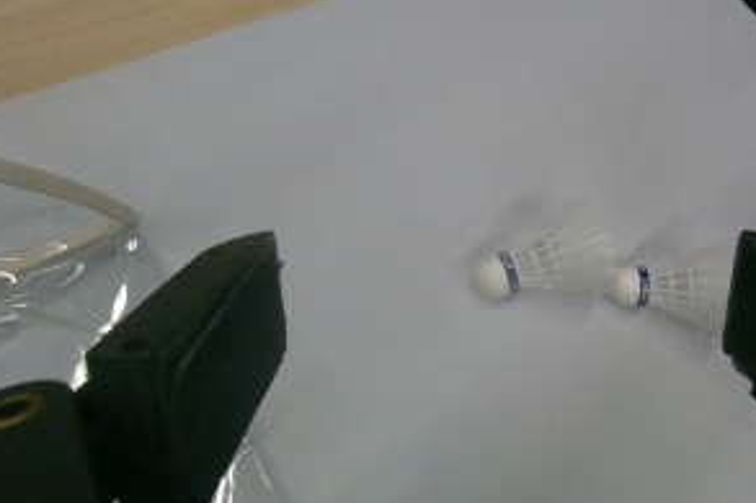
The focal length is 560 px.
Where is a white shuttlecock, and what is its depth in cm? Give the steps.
Pixel: (556, 259)
Endpoints: (502, 250), (611, 245)
Apparent size = √((611 - 502)² + (250 - 245)²) = 109 px
Real size ≈ 6.4 cm
Depth = focal length · real size / apparent size = 560 · 6.4 / 109 = 32.9 cm
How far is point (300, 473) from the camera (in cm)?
28.6
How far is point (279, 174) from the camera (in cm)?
35.0
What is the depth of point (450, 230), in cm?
36.5
